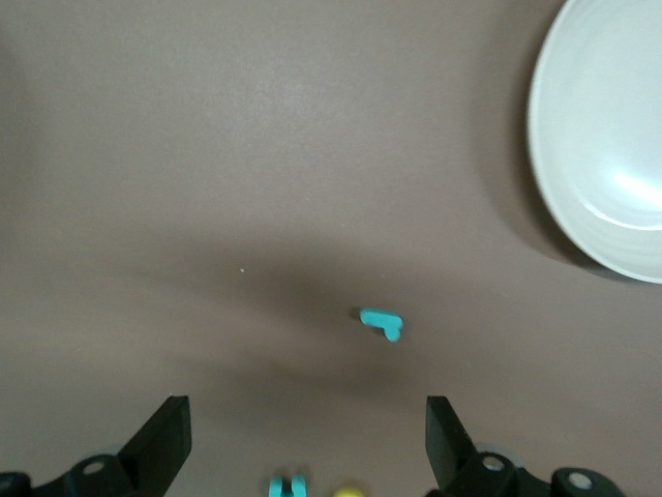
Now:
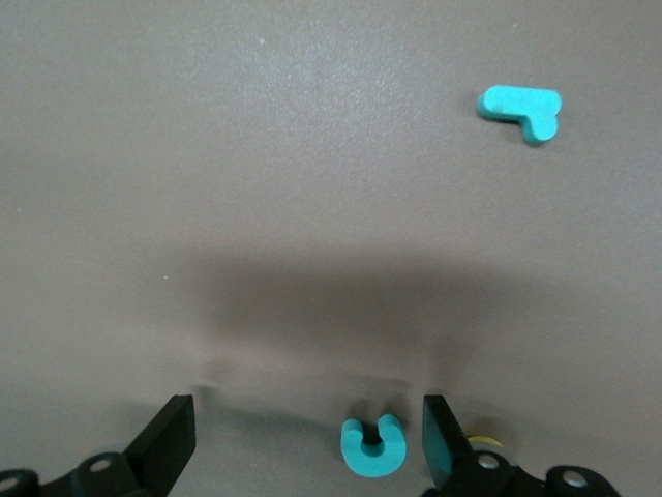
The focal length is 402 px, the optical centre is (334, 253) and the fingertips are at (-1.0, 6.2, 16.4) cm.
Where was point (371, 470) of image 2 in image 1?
out of view
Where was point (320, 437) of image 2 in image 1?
[256, 485]
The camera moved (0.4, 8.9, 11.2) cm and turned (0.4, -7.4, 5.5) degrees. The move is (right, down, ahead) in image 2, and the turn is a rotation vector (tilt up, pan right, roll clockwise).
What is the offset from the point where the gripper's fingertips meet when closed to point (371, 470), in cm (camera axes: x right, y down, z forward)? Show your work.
Same point in image 1: out of view, so can't triangulate
Depth: about 15.2 cm
Right of the camera = (x - centre x) * depth / focal length = (371 - 334) * 15.2 / 402 = 1.4 cm
Down from the camera = (y - centre y) * depth / focal length = (470 - 253) * 15.2 / 402 = 8.2 cm
Offset = (right, down, depth) - fingertips = (1.4, 8.2, 15.2) - (-1.0, 6.2, 16.4) = (2.4, 2.0, -1.2) cm
Between the fingers? no
